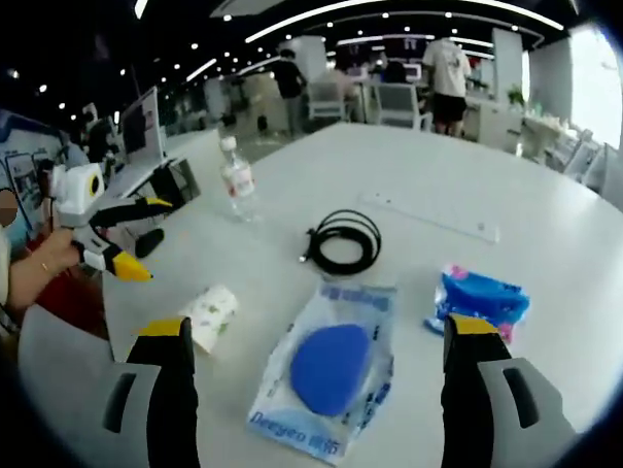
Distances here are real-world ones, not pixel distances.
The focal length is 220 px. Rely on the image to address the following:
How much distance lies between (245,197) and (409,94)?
1.95 m

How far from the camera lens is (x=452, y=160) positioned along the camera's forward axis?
52.7 cm

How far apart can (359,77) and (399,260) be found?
11.132ft

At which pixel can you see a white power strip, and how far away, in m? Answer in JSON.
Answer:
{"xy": [430, 216], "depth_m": 0.361}

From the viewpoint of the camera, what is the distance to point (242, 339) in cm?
24.6

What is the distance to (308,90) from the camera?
8.500 feet

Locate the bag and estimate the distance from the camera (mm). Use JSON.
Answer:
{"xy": [331, 358], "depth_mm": 204}

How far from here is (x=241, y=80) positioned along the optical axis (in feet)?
12.93

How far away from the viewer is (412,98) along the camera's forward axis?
1.57 meters

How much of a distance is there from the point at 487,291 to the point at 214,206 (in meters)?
0.58

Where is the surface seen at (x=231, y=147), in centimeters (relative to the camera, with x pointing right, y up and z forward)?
(-14.6, 15.4, 35.4)

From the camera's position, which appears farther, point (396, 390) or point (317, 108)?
point (317, 108)

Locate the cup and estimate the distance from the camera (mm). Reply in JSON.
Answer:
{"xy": [211, 313], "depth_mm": 226}

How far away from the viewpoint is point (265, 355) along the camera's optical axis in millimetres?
228

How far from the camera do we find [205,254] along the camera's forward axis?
15.22 inches

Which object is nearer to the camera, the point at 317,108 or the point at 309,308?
the point at 309,308

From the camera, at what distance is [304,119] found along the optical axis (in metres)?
3.13

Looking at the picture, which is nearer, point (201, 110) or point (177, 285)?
point (177, 285)

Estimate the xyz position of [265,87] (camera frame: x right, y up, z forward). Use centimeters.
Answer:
(-102.4, 316.0, 388.5)

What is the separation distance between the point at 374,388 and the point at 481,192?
46.8cm
